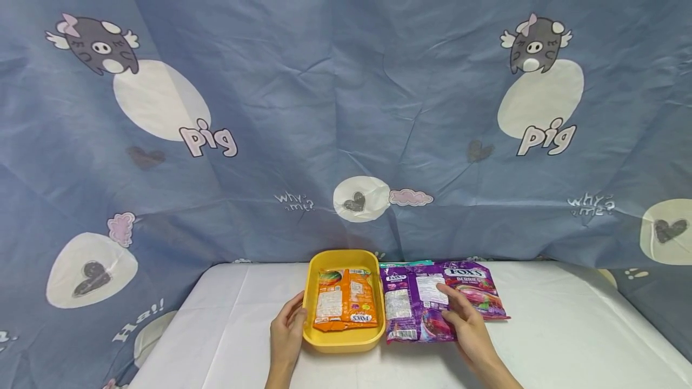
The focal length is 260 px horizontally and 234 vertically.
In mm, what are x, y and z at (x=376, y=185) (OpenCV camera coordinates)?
(47, -20, 518)

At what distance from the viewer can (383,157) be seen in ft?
1.568

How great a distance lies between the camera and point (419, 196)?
0.536 m

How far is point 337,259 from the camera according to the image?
0.631m

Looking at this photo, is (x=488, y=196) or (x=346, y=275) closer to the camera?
(x=488, y=196)

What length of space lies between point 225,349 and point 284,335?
15.2 centimetres

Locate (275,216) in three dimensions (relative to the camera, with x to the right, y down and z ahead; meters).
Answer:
(-0.171, 0.055, 0.578)

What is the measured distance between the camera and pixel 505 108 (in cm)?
42.8

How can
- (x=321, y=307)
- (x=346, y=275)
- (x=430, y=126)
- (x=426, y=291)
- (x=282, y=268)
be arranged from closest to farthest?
(x=430, y=126)
(x=426, y=291)
(x=321, y=307)
(x=346, y=275)
(x=282, y=268)

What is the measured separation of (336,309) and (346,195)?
10.61 inches

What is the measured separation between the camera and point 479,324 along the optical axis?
424 mm

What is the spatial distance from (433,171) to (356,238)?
0.247 metres

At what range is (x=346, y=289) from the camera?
0.582m

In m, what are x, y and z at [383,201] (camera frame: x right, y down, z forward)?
(0.065, 0.018, 0.548)

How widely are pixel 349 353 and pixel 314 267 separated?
204 mm

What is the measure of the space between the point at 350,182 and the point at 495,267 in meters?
0.448

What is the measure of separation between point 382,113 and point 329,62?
0.118m

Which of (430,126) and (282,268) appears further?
(282,268)

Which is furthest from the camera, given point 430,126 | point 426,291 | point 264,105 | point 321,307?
point 321,307

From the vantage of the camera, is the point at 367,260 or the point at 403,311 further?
the point at 367,260

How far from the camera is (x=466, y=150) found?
473 millimetres

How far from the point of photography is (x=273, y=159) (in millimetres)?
465

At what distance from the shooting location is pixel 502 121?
44.5 centimetres
